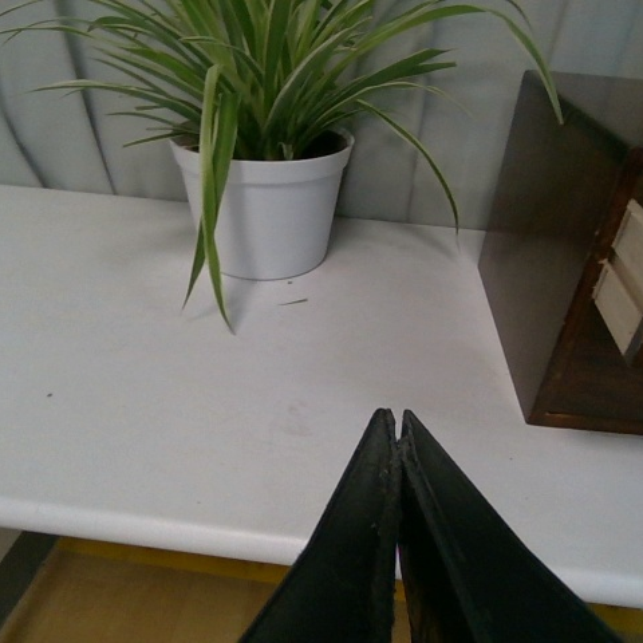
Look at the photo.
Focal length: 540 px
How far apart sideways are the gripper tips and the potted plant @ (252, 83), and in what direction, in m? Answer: 0.083 meters to the left
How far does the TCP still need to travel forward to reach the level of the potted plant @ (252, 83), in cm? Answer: 43.2 centimeters
